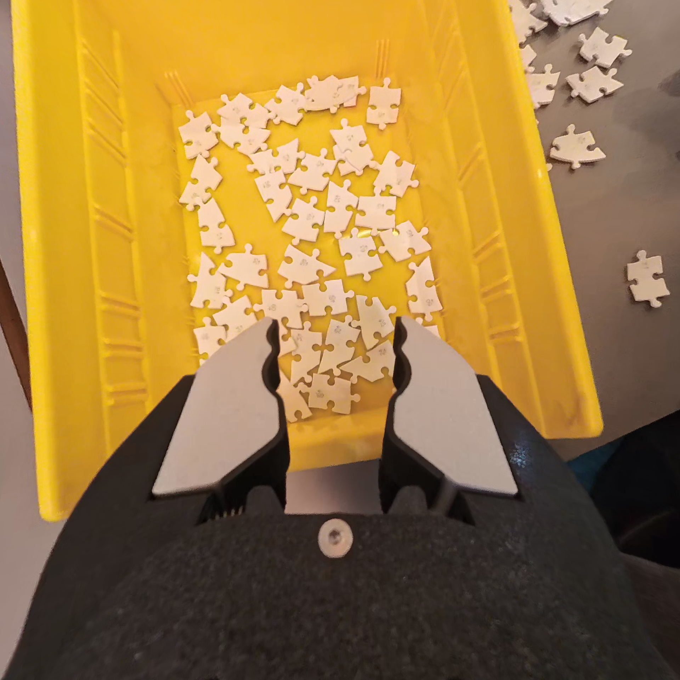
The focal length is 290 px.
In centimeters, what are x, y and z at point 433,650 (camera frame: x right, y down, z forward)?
(1.2, 4.1, 3.8)

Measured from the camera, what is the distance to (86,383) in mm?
128

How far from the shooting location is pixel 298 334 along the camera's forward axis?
0.209 m

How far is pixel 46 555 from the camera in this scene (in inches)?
8.41

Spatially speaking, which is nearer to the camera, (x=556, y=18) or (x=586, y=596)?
(x=586, y=596)

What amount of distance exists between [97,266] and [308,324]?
121 millimetres

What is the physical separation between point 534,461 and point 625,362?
8.54 inches

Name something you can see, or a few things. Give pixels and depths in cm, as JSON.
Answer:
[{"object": "grey table", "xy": [625, 206], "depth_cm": 21.8}, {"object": "yellow bin", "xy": [92, 257], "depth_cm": 14.0}]

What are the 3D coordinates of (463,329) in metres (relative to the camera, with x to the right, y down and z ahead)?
(0.080, -0.007, 0.184)

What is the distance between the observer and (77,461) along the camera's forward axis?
0.388 ft

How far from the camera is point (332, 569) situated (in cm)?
4.5

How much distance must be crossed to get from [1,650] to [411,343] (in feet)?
1.214

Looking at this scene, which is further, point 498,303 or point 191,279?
point 191,279

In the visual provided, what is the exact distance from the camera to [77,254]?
13.3 centimetres

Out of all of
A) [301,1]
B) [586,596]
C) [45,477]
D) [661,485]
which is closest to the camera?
[586,596]

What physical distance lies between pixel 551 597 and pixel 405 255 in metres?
0.199

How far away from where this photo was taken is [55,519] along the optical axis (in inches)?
4.27

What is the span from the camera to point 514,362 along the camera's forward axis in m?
0.142
